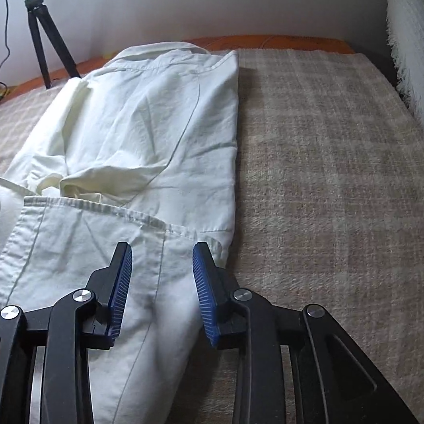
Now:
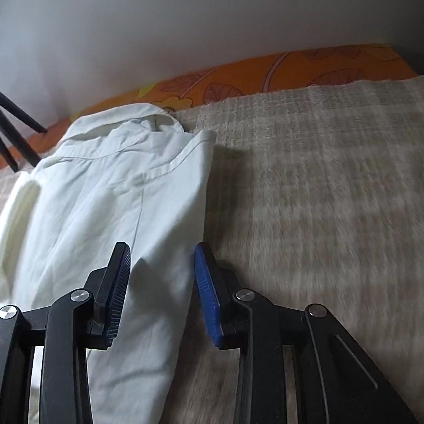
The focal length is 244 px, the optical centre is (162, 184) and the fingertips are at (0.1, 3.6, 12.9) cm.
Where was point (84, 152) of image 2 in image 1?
[136, 66]
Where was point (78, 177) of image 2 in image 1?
[133, 78]
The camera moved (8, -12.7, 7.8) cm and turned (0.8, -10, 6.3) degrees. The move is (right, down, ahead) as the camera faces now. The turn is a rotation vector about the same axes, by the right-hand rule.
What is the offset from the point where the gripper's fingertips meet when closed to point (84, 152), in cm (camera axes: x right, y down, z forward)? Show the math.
In image 1: (136, 66)
Lens distortion: large, but it has little effect on this depth
Without the rotation = (136, 66) rotated by (-0.8, 10, -6.3) degrees = (166, 72)
Shift in x = 166 - 84 = 82 px
Pixels from centre = 166 - 162 = 4 px
Depth = (focal length * move right - pixels from centre * move ahead) / shift = (244 * 8 - 4 * 7.8) / 82 = (1952 - 31.2) / 82 = 1920.8 / 82 = 23.4 cm
Right of the camera ~ -7.9 cm
Down from the camera ~ -3.2 cm
From the fingertips = (right, down, depth) - fingertips = (-7.9, -3.2, 23.4) - (0.1, 3.6, 12.9) = (-8.0, -6.8, 10.5) cm
Between the fingers? no
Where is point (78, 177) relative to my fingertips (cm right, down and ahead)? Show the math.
In image 1: (133, 78)
Lens distortion: too large to triangulate
Depth by eye ~ 22.5 cm
Right of the camera ~ -8.1 cm
Down from the camera ~ -0.6 cm
From the fingertips = (right, down, depth) - fingertips = (-8.1, -0.6, 22.5) - (0.1, 3.6, 12.9) = (-8.2, -4.2, 9.6) cm
Between the fingers? no
